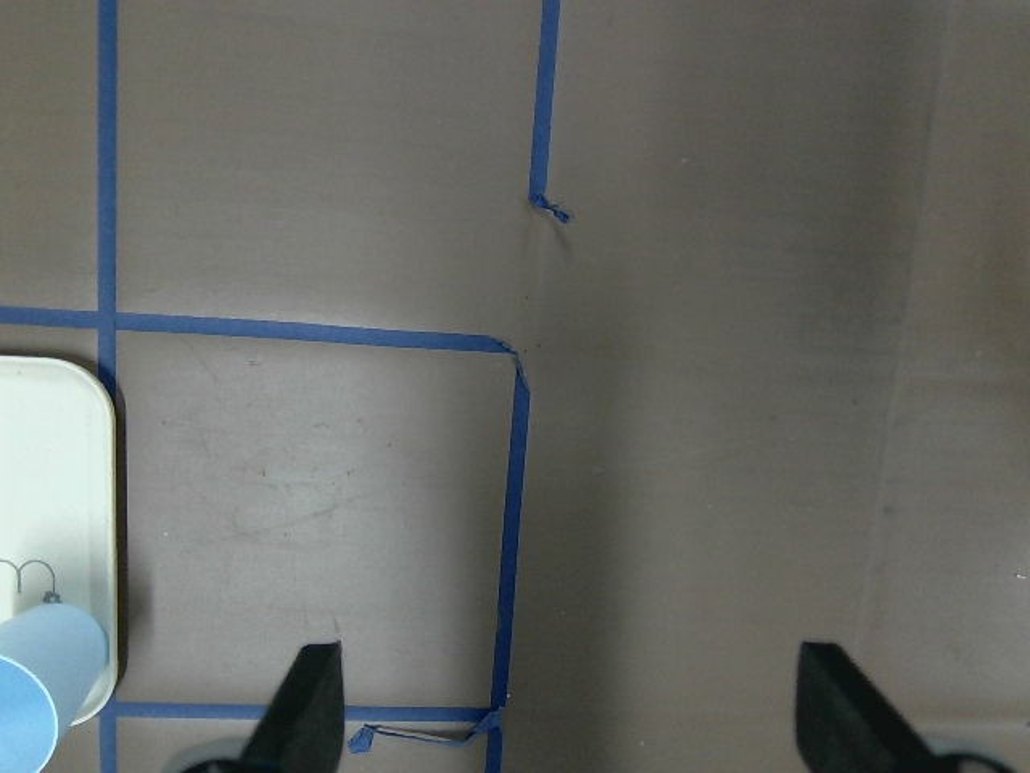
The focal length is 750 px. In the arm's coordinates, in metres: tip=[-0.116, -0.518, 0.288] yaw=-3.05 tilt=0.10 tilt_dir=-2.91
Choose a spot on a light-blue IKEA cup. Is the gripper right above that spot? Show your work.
Light-blue IKEA cup: at (52, 644)
Going straight down, the gripper lands at: (493, 437)
Offset right in the image: about -0.241 m
Offset up in the image: about -0.097 m
Image right, in the arm's axes = (cos(yaw), sin(yaw)) = (cos(-3.05), sin(-3.05)) = (-0.996, -0.091)
Image up, in the arm's axes = (-sin(yaw), cos(yaw)) = (0.091, -0.996)
Move = offset right * image right + offset up * image up = -0.241 * (-0.996, -0.091) + (-0.097) * (0.091, -0.996) = (0.231, 0.119) m
New position = tip + move = (-0.116, -0.518) + (0.231, 0.119) = (0.115, -0.399) m
Length of the move = sqrt(0.231^2 + 0.119^2) = 0.260 m
Lined up (within 0.02 m)? 0.260 >= 0.02, so no
